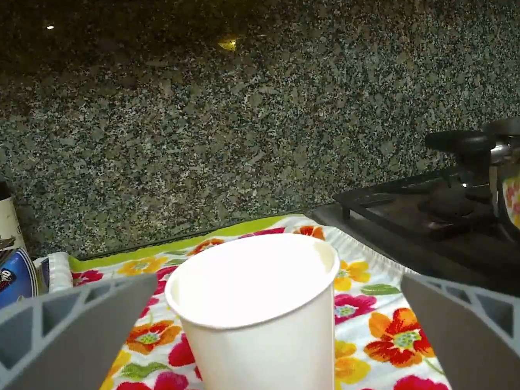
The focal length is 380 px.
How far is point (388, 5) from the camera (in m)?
0.66
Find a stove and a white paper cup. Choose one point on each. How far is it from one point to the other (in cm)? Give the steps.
Stove: pixel (431, 222), depth: about 45.0 cm
White paper cup: pixel (252, 300), depth: about 20.9 cm
Gap in the image plane: about 20.2 cm
Depth gap = 45.0 - 20.9 = 24.1 cm
Distance = sqrt(gap in the image plane^2 + depth gap^2) = sqrt(20.2^2 + 24.1^2) = 31.4 cm
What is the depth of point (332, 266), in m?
0.17
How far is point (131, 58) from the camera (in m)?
0.56
